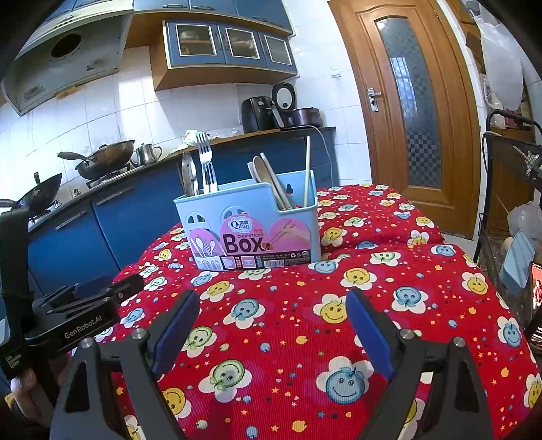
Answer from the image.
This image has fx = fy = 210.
| depth reading for the surface at 110,338 | 7.0 inches |
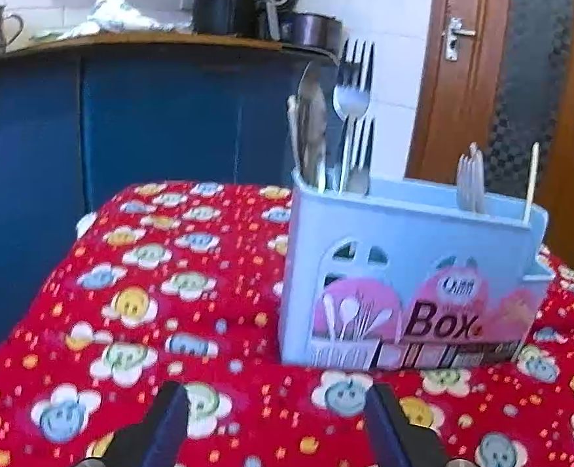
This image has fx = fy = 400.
| depth reading for the surface at 521,89 | 50.1 inches |
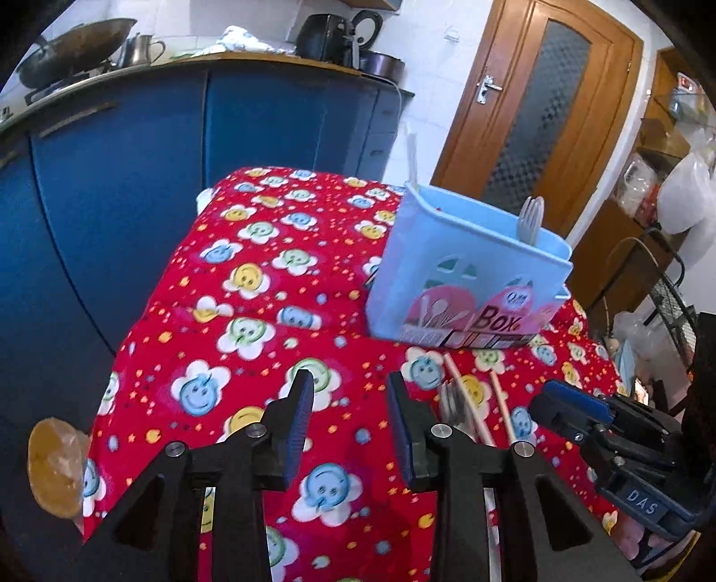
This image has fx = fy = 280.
| depth reading for the surface at 311,472 | 5.4 inches |
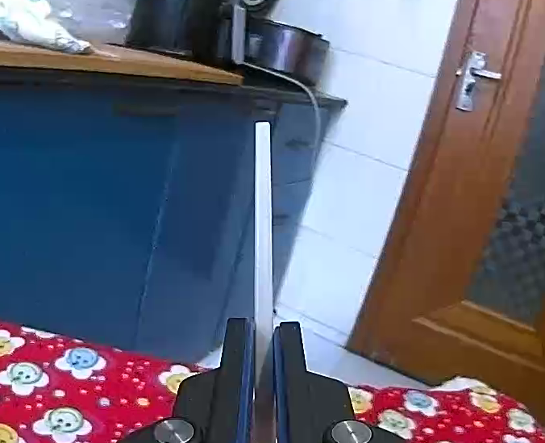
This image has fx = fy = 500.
| depth reading for the surface at 364,30 | 57.2 inches |
